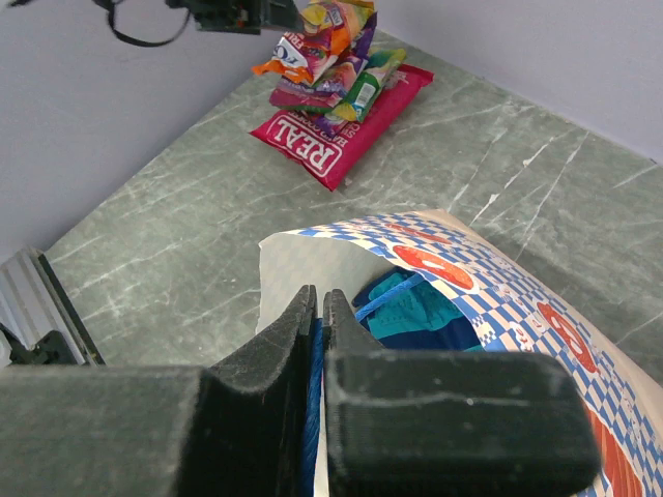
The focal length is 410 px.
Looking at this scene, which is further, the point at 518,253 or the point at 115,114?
the point at 115,114

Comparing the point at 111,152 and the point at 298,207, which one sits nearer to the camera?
the point at 298,207

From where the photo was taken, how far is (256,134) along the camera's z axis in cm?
65.2

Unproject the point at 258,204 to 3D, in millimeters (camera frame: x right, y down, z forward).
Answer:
(-125, -64, 631)

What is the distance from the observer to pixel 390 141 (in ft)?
2.059

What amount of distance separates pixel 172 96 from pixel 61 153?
0.666 feet

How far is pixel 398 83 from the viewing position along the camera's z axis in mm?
607

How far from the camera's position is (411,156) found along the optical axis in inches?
23.86

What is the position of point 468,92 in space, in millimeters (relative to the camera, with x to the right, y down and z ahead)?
(203, -240, 634)

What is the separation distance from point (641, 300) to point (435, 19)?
1.622ft

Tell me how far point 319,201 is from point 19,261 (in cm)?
53.4

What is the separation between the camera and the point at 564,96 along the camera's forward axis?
562 millimetres

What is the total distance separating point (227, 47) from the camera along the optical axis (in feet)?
2.411

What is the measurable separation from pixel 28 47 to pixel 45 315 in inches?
15.29

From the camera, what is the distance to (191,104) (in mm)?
752

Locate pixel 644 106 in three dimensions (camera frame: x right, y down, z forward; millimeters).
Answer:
(370, -169, 488)

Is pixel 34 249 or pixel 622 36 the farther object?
pixel 34 249

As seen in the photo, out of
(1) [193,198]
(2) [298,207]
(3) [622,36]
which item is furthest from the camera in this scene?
(1) [193,198]

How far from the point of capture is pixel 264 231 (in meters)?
0.607

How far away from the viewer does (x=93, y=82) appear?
61.9cm

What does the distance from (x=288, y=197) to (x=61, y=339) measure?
39.8 cm

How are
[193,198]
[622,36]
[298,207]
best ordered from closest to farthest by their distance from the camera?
[622,36] → [298,207] → [193,198]

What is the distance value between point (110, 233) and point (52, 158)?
144 mm
